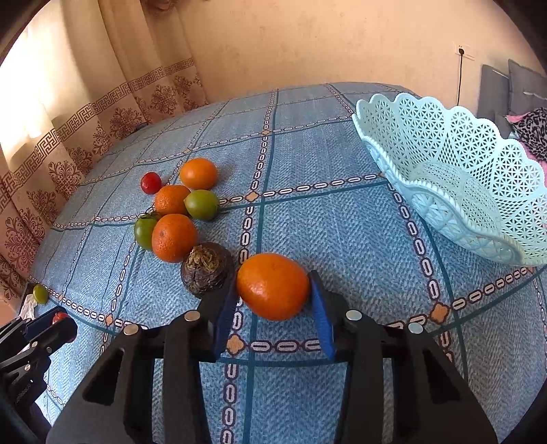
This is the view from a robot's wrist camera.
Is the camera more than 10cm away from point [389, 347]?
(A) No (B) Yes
A
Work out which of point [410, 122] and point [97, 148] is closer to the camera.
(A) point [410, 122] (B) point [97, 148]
A
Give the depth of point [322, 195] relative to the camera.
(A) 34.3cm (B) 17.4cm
B
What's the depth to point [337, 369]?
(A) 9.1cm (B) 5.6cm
A
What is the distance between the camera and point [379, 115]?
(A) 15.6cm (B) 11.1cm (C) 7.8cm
A
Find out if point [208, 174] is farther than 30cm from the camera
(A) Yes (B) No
B
